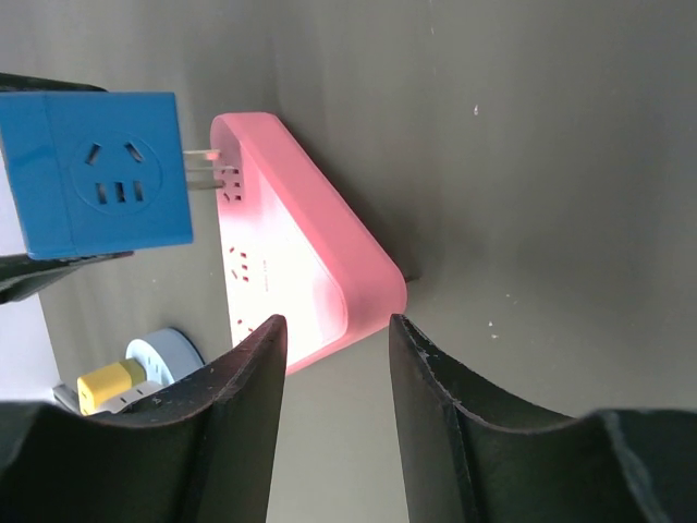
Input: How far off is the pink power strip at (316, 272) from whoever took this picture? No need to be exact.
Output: That's 7 in.
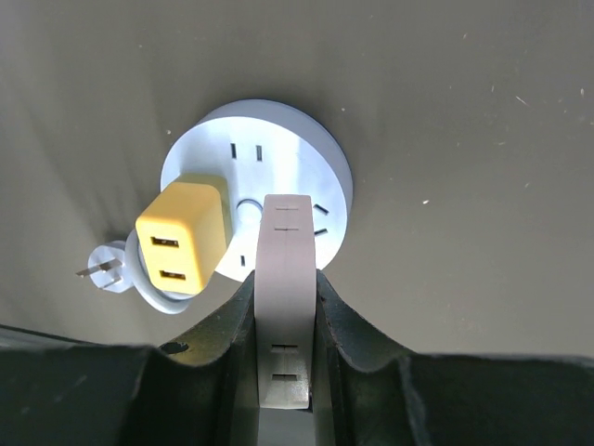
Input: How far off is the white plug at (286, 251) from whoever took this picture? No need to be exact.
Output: That's 4 in.
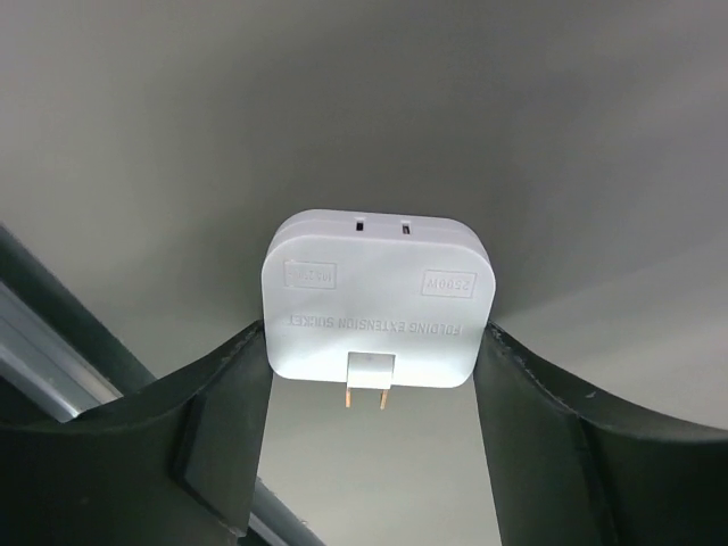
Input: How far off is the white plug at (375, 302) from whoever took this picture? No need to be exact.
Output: That's 5 in.
